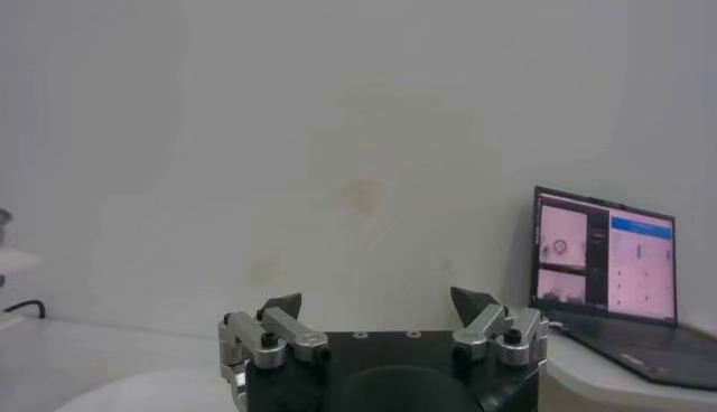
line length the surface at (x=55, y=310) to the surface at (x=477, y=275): 79.0 centimetres
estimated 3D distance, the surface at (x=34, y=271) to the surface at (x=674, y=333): 118.0 centimetres
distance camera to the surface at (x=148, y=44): 64.6 centimetres
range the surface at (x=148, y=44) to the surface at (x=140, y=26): 3.3 centimetres
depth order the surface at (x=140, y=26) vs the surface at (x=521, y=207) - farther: the surface at (x=521, y=207)
